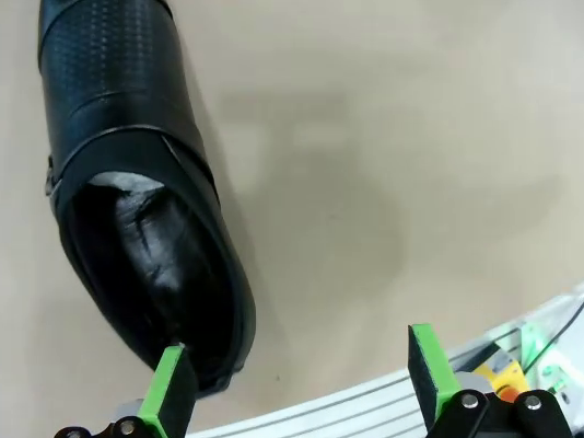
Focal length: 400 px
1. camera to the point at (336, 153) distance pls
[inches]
Maybe 9.6 in.
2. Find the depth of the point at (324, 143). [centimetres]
Roughly 24.3 cm.
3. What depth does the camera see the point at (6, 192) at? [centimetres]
Its depth is about 21.9 cm.
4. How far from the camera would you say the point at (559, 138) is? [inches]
Maybe 10.4 in.
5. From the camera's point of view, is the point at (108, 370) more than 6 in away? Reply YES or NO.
YES
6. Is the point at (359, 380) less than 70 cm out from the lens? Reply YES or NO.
YES
